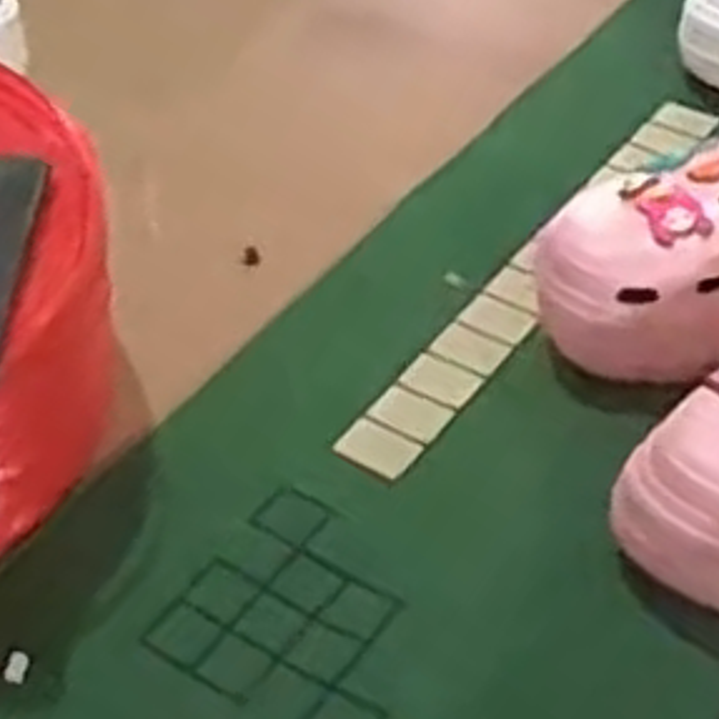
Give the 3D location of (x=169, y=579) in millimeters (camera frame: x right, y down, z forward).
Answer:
(-89, 103, 688)

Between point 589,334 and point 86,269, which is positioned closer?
point 86,269

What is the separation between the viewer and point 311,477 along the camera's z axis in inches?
29.83

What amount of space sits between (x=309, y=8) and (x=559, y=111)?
0.199 meters

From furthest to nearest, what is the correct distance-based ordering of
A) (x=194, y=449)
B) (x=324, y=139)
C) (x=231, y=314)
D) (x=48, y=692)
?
(x=324, y=139)
(x=231, y=314)
(x=194, y=449)
(x=48, y=692)

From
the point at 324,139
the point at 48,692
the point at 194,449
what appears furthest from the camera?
the point at 324,139

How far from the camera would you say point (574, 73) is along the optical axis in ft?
3.508

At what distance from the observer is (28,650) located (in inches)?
25.87

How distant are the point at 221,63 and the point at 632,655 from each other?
0.520m

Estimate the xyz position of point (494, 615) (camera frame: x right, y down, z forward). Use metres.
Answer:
(0.060, 0.115, 0.678)

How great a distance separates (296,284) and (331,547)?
0.214m

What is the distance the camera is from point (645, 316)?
76.9 centimetres

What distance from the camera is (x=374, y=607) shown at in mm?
684

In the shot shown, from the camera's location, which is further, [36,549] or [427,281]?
[427,281]

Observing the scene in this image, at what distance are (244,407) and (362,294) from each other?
12.2 centimetres

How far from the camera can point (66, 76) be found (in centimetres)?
94.3

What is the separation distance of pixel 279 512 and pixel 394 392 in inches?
4.23

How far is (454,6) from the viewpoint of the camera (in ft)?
3.693

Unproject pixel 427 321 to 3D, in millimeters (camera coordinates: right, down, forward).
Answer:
(38, -22, 858)

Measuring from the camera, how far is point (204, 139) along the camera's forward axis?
3.089 feet

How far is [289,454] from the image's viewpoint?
0.768 m

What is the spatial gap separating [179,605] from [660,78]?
22.79 inches

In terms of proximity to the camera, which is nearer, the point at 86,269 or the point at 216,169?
the point at 86,269
